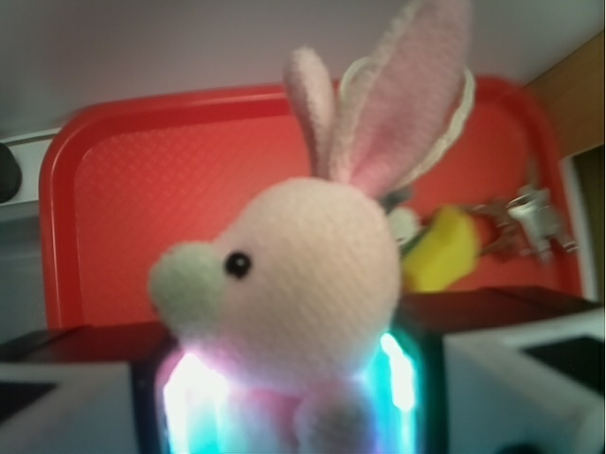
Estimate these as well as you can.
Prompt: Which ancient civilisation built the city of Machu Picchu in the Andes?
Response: Machu Picchu was built by the Inca, in the fifteenth century.

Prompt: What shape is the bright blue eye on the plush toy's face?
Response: The visible eye is round, but it is black rather than blue.

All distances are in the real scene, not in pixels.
Prompt: What is the Euclidean distance between the spot at pixel [190, 230] and the spot at pixel [589, 115]? No need to be exact.
Response: 13 in

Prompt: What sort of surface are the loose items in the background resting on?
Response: They are resting on a red tray with a raised rim and rounded corners.

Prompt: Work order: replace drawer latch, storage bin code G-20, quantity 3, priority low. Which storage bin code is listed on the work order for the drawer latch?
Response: The listed storage bin code is G-20.

Prompt: Any idea how far the spot at pixel [488, 50] is from the red tray at [124, 169]? No need to be exact.
Response: 11 in

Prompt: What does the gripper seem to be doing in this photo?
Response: It seems to be holding a soft toy between its jaws, either picking it up or putting it down.

Prompt: If you stretched a string from the spot at pixel [259, 20] straight to the spot at pixel [203, 202], how long would it be? No need to be exact.
Response: 5 in

